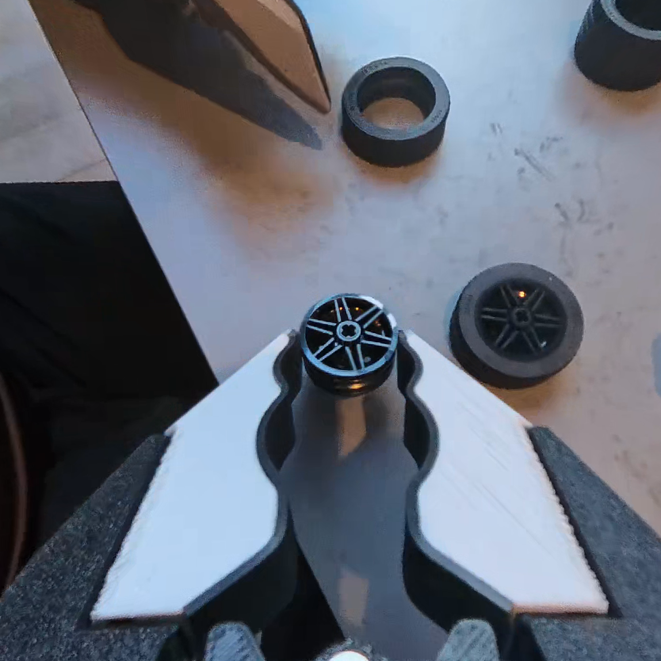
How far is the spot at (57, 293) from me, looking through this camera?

31.6 cm or so.

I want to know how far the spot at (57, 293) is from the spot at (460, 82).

Around 26.9 cm, point to point.

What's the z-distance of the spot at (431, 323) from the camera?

The depth is 17.0 cm.

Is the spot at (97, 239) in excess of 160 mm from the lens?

Yep

